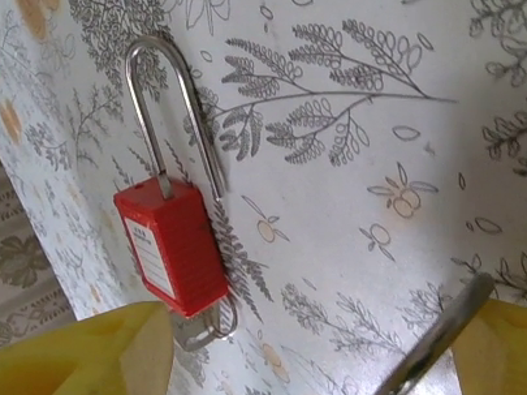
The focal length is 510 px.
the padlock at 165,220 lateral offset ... Left 51 mm
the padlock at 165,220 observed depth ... 181 mm
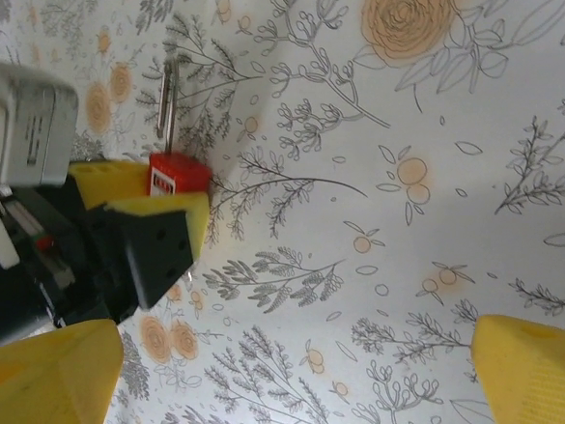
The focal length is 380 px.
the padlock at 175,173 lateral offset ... Left 69 mm
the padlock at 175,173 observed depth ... 222 mm
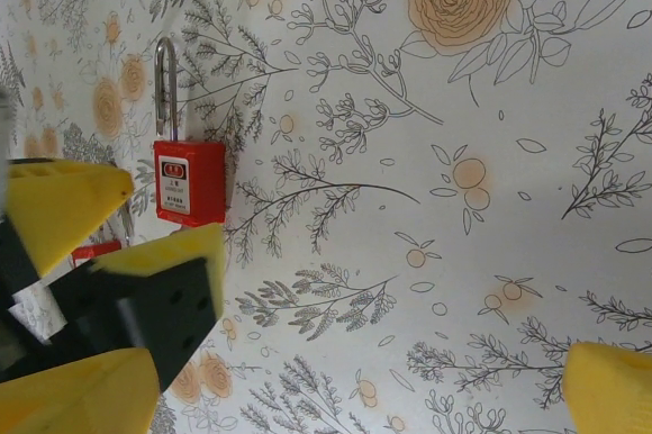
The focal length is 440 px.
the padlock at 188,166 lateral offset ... Left 87 mm
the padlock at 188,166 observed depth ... 229 mm
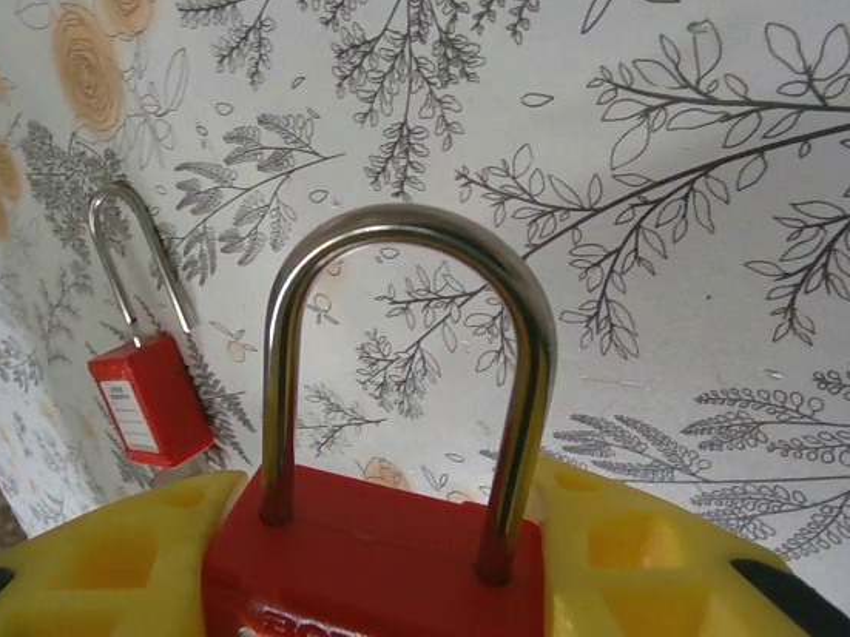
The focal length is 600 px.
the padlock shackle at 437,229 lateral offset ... Right 6 mm
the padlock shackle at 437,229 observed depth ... 60 mm
